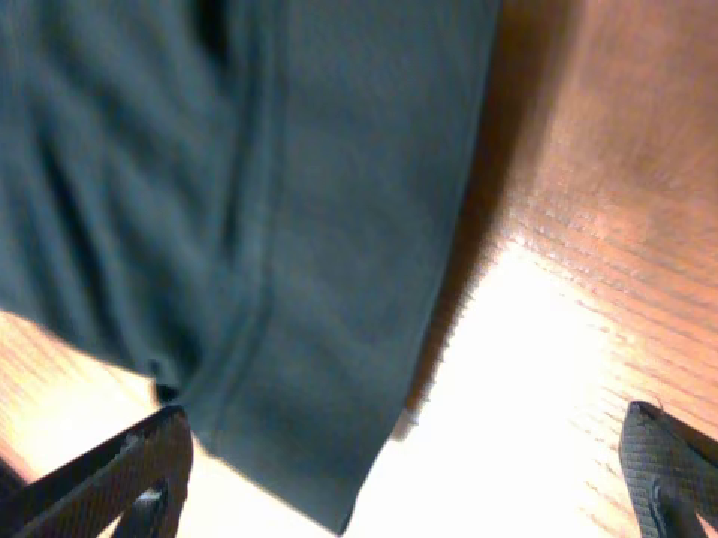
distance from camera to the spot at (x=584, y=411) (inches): 6.2
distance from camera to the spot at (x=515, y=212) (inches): 6.1
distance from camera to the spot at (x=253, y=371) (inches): 8.4
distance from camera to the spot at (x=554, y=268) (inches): 6.0
